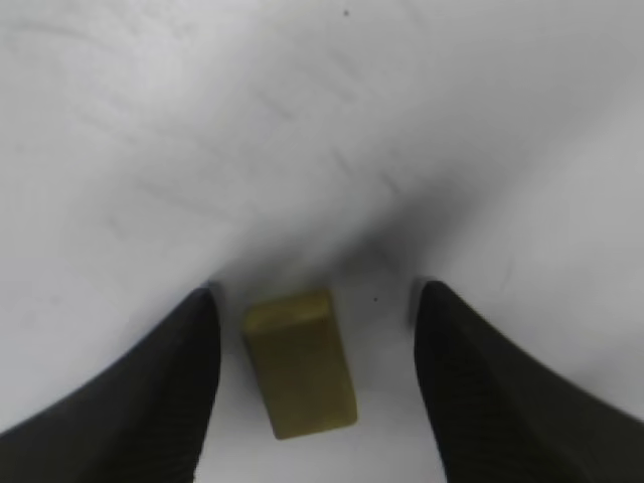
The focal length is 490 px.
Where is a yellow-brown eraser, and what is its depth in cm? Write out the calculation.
Pixel: (300, 361)
Opposite edges: (283, 298), (314, 433)
Size in the image = sqrt((314 - 283)^2 + (433 - 298)^2) = 139 px
True size ≈ 3.5 cm
Depth = focal length * true size / size in the image = 490 * 3.5 / 139 = 12.3 cm
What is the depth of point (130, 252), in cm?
11.6
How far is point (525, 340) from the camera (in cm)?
12.7
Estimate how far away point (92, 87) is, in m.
0.103
